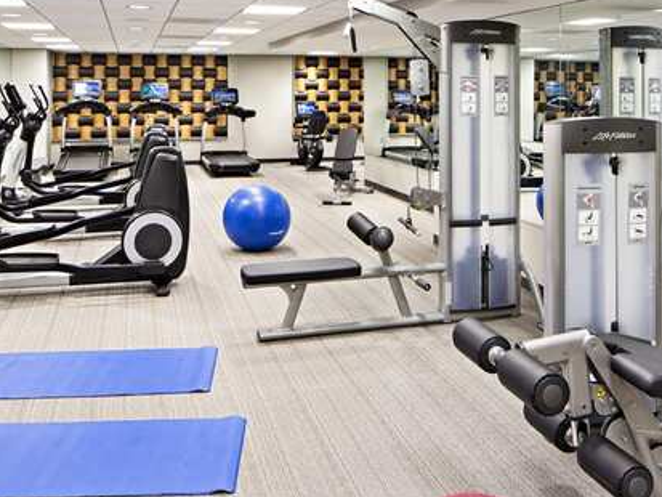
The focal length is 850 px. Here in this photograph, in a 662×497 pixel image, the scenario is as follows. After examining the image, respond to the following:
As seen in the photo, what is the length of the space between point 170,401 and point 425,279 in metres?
2.74

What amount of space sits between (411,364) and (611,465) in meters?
1.82

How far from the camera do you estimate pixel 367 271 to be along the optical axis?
15.7 ft

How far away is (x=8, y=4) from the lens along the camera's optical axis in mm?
8096

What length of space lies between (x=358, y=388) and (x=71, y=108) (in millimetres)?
7860

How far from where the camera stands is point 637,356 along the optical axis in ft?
8.83

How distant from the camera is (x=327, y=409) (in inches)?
143

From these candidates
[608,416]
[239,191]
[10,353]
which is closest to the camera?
[608,416]

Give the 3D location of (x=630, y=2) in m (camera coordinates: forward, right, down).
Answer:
(6.02, 2.12, -1.74)

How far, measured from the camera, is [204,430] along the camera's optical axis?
11.1 ft

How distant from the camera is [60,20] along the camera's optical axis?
9657 mm

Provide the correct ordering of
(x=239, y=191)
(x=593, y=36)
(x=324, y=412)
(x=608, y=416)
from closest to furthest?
(x=608, y=416), (x=324, y=412), (x=593, y=36), (x=239, y=191)

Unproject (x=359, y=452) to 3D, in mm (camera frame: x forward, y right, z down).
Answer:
(3180, 108, 761)

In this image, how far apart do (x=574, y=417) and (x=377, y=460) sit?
77 cm

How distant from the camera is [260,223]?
7141mm

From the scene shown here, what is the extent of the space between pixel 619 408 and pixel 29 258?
4345mm

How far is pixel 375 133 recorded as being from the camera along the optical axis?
48.9 feet

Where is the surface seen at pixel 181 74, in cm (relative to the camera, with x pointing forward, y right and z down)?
(1653, -288, -337)

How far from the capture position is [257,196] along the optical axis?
7.20 metres

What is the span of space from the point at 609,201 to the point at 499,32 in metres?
2.08

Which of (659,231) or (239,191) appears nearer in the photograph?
(659,231)

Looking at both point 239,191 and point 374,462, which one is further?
point 239,191
